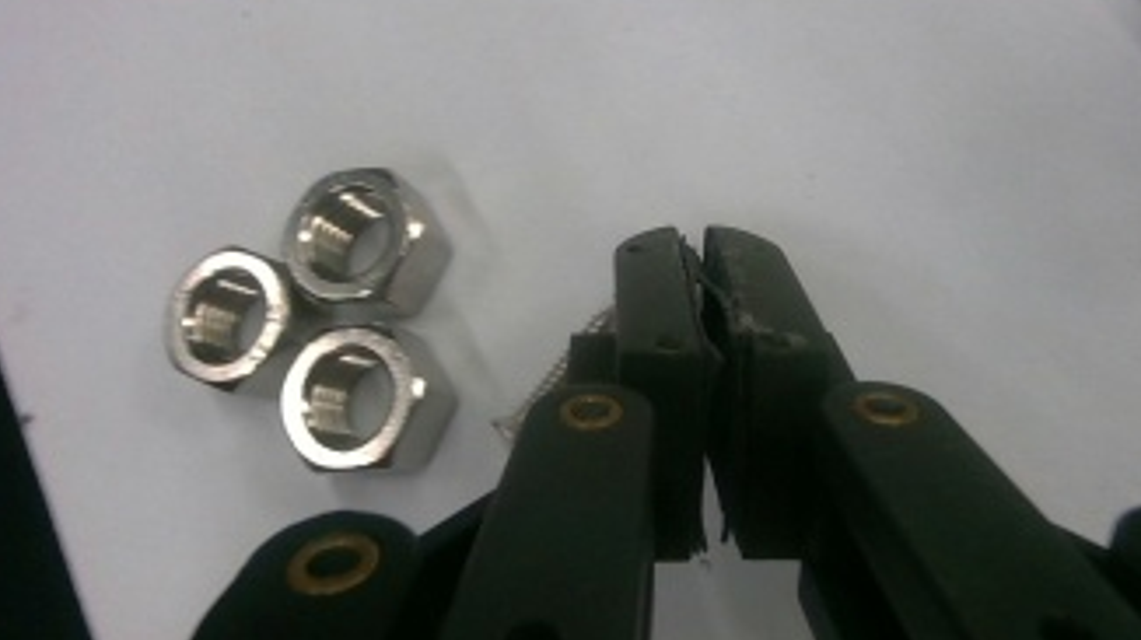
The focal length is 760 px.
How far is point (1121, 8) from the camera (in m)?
0.108
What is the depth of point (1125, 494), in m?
0.094
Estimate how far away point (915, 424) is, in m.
0.069
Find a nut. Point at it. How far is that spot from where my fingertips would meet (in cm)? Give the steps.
Where the fingertips would meet: pixel (696, 355), depth ≈ 11.2 cm
Nut: pixel (355, 358), depth ≈ 11.0 cm
Forward = object depth - fingertip depth = 11.0 - 11.2 = -0.2 cm
Right of the fingertips ≈ -4.9 cm
Down from the fingertips ≈ 0.0 cm
Straight-line distance = √(forward² + right² + down²) = √((-0.2)² + (-4.9)² + 0.0²) = 4.9 cm
